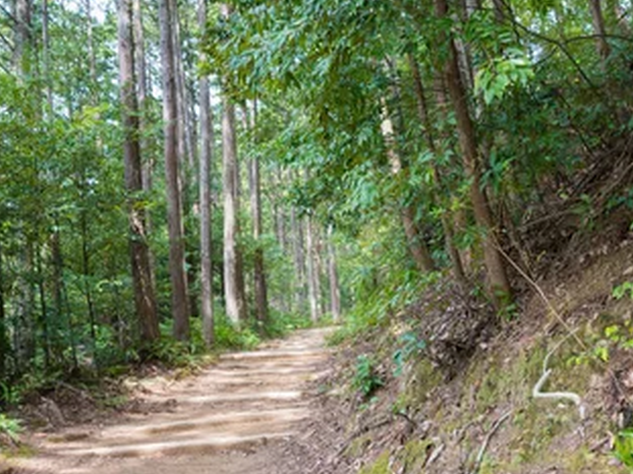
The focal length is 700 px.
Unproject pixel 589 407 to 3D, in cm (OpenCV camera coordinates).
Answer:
(156, 98, 381)

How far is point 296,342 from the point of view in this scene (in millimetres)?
19502

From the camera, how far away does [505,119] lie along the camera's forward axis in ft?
17.2

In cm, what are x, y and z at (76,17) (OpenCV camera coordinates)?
(-846, -786, 2770)

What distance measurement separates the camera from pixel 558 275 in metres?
5.03

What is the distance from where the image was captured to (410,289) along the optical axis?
6287mm

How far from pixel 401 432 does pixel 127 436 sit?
14.0 ft

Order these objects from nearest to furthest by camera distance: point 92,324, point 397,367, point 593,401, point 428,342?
point 593,401
point 428,342
point 397,367
point 92,324

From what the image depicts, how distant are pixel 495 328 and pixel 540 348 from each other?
0.84 meters

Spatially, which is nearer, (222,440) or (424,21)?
(424,21)

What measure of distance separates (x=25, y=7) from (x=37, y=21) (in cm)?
1350

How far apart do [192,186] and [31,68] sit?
9.95m

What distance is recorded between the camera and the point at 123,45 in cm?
1420

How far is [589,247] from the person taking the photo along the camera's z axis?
4.97 meters

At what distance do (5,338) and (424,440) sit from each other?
6.77 m

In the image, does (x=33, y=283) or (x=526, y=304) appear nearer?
(x=526, y=304)

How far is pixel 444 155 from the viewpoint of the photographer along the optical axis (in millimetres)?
5086

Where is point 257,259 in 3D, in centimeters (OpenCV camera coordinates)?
(-178, 74, 2277)

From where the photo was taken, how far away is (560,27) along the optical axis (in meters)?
6.00

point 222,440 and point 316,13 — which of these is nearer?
point 316,13

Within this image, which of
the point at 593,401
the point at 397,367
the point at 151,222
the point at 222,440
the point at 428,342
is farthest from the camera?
the point at 151,222

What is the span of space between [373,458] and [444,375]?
2.93 ft

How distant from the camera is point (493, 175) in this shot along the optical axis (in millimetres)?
5034
